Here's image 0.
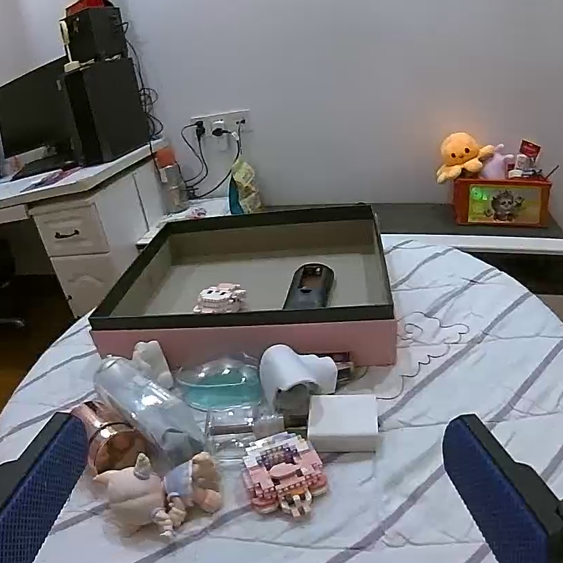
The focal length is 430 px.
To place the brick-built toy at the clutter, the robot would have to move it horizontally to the right in the image.
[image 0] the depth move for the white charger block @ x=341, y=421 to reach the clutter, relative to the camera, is farther
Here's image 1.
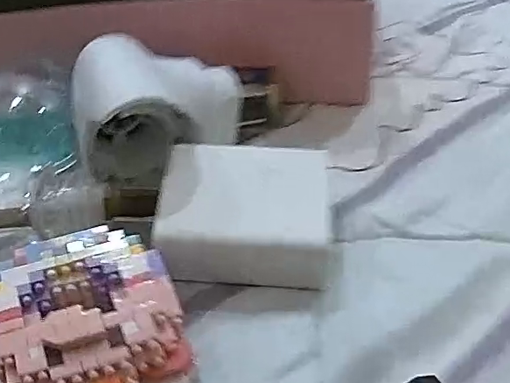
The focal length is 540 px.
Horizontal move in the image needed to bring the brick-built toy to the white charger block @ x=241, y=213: right.
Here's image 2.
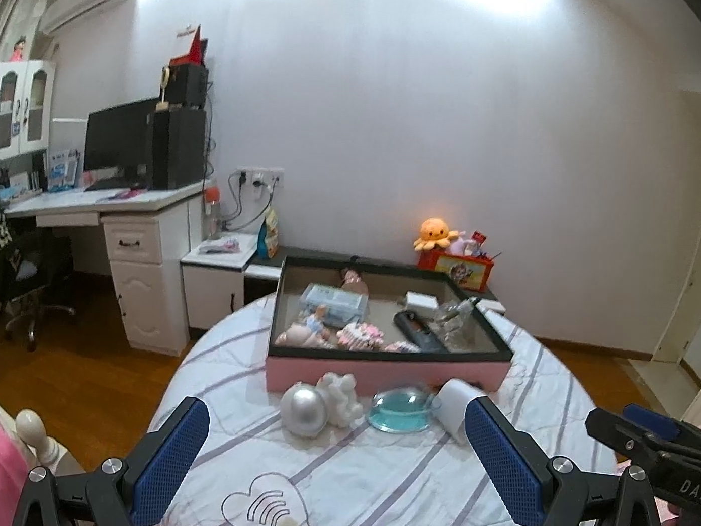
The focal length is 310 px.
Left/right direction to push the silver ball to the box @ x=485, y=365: right.
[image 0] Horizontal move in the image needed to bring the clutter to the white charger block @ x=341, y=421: left.
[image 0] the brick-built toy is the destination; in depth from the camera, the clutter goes closer
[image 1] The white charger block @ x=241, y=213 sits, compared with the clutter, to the right in the photo.
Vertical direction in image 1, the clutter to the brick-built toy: down.
